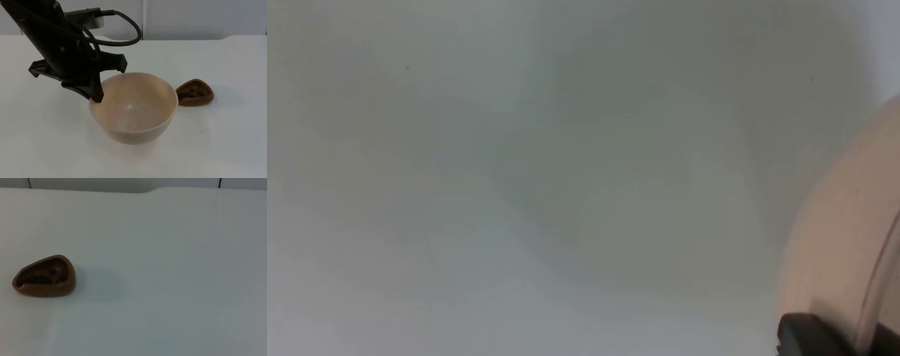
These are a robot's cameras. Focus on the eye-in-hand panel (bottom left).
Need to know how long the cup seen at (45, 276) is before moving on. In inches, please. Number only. 3.6
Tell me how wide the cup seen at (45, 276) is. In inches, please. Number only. 2.3
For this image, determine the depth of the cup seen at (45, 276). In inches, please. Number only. 20.9
